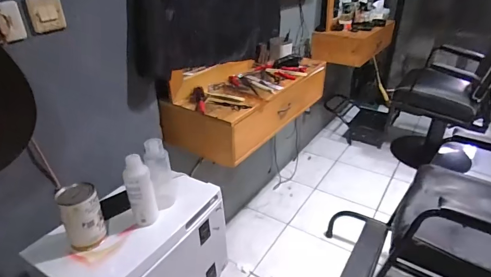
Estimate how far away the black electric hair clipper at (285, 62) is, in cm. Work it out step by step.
Edge pixels: (274, 62), (301, 59)
Actual size: about 13.2 cm
Size in the image = sqrt((301 - 274)^2 + (62 - 59)^2) = 27 px
Focal length: about 330 px
Depth = focal length * actual size / size in the image = 330 * 13.2 / 27 = 161.3 cm
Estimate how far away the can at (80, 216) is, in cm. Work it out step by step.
Edge pixels: (73, 183), (93, 247)
Actual size: about 16.3 cm
Size in the image = sqrt((93 - 73)^2 + (247 - 183)^2) = 67 px
Depth = focal length * actual size / size in the image = 330 * 16.3 / 67 = 80.3 cm
